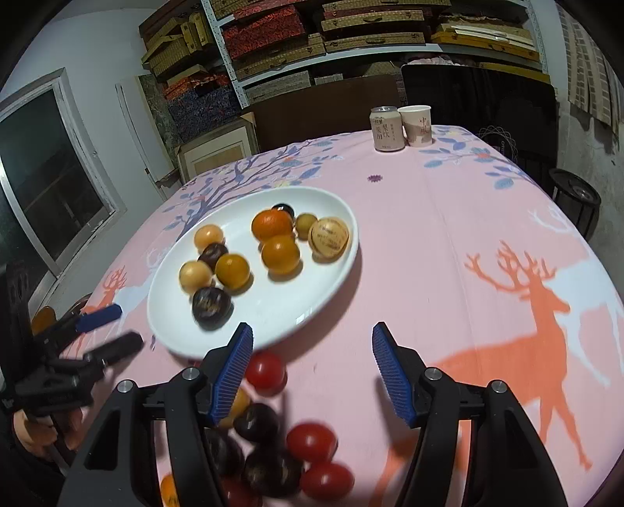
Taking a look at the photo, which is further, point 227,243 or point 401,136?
point 401,136

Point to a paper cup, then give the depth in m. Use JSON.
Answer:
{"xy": [417, 126], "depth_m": 0.389}

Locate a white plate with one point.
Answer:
(327,289)

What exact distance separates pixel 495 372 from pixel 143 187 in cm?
174.8

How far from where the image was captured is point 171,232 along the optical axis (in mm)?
426

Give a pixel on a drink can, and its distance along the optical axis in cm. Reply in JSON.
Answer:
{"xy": [385, 129], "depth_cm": 40.0}

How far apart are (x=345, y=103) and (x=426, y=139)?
893 mm

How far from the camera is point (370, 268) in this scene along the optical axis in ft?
0.753

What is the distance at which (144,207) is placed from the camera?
1240 mm

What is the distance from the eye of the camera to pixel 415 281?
203 millimetres

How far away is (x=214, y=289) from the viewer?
22.3 cm

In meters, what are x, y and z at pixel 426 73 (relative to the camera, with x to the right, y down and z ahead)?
(0.585, -0.999, 0.844)

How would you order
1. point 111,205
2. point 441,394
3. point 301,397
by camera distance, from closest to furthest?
1. point 441,394
2. point 301,397
3. point 111,205

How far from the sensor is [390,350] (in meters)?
0.092

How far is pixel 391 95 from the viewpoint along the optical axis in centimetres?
97.7

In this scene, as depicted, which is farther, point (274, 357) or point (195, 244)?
point (195, 244)

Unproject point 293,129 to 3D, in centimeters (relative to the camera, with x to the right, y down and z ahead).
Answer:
(-11.6, -77.3, 120.5)

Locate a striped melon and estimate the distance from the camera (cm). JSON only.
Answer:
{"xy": [328, 238], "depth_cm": 22.1}

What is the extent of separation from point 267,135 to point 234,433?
1.435m

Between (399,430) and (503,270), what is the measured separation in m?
0.171

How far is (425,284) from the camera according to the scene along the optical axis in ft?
0.648
